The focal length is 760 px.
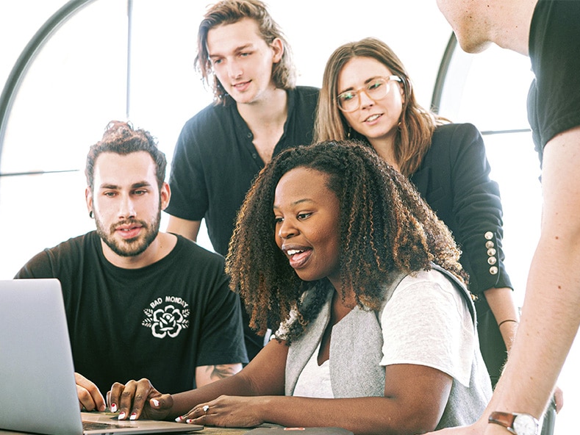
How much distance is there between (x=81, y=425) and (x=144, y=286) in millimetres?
1081

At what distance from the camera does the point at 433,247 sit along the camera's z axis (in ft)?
5.21

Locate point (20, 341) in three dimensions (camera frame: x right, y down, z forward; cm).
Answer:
(-43, 20, 122)

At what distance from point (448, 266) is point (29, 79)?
4.64 meters

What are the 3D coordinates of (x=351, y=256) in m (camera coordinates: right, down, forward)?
(0.13, 0.08, 1.58)

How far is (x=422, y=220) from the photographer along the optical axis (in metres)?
1.64

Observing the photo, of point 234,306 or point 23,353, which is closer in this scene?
point 23,353

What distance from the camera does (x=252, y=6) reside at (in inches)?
96.3

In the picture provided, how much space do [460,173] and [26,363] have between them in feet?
4.32

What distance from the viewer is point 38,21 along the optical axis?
517 centimetres

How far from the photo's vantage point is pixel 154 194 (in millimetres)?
2324

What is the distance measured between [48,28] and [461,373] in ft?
14.9

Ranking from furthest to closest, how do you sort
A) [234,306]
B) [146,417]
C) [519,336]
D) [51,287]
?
[234,306]
[146,417]
[51,287]
[519,336]

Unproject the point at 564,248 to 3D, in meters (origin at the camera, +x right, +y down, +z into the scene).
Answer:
(0.32, 0.04, 0.88)

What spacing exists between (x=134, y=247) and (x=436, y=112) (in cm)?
209

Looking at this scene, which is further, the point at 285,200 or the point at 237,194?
the point at 237,194

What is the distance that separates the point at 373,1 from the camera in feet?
16.6

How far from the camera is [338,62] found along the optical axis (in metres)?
2.23

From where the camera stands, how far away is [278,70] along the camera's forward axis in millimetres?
2492

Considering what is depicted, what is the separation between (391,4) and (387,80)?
9.97 feet

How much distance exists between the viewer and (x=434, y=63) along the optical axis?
4.20 m

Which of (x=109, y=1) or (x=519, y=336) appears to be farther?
(x=109, y=1)

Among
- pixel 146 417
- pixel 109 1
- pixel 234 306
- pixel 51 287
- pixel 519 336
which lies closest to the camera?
pixel 519 336
